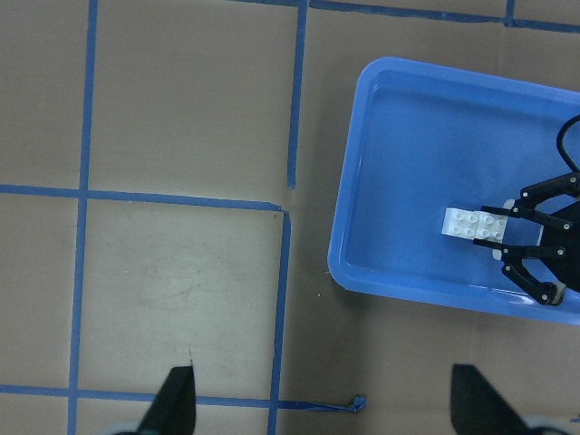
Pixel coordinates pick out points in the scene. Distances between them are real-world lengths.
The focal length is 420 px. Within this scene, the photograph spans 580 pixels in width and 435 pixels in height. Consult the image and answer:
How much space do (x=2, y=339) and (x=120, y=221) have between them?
0.20 m

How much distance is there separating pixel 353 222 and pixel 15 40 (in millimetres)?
446

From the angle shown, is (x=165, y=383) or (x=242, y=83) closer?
(x=165, y=383)

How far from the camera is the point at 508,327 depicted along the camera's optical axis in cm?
51.9

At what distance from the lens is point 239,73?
49.2cm

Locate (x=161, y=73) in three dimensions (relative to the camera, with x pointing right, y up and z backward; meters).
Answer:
(-0.152, 0.169, -0.489)

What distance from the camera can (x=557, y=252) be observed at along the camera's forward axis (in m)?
0.40

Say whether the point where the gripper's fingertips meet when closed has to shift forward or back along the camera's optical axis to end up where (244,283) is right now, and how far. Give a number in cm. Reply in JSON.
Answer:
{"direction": "forward", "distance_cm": 34.4}

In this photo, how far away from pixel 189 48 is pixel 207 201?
17.9 cm

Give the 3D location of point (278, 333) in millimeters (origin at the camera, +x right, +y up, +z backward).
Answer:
(-17, -138, -509)

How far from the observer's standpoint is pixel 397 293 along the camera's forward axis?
483mm

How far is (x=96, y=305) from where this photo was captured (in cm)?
50.0

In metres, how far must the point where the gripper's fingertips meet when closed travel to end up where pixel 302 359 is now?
0.37

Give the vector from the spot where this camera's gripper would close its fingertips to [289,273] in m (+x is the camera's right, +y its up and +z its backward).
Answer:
(-0.016, -0.008, -0.346)

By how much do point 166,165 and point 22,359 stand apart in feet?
0.95

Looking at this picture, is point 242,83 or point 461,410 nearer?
point 461,410

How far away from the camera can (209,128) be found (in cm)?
49.4

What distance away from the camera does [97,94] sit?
1.600 feet

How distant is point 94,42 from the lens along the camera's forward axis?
1.590 feet

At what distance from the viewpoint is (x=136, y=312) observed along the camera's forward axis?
502mm

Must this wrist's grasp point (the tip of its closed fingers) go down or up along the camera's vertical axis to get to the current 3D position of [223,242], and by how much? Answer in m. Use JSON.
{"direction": "up", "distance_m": 0.030}

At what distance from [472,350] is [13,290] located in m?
0.56

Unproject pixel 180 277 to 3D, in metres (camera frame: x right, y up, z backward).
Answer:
(-0.133, -0.070, -0.502)

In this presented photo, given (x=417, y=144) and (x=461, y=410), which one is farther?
(x=417, y=144)

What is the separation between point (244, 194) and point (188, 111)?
116 mm
